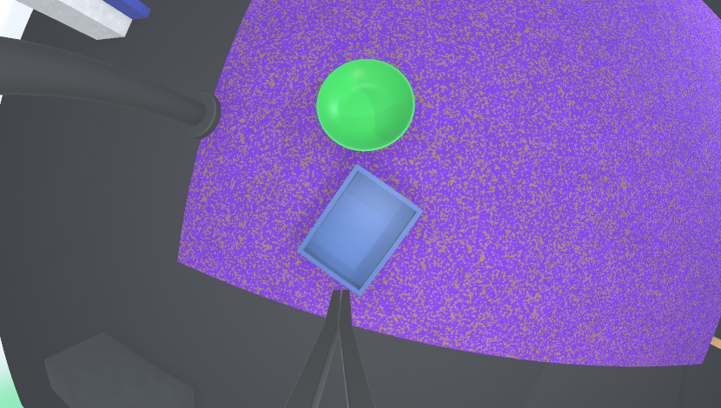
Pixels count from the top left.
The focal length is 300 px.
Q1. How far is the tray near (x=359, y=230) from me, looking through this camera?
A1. 473 millimetres

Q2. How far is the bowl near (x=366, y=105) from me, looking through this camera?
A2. 467 millimetres

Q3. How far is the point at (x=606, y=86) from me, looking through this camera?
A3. 427 millimetres

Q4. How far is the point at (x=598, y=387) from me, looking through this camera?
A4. 1120 millimetres

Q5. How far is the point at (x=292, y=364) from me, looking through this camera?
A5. 1262 millimetres

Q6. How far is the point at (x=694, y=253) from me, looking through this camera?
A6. 406 millimetres

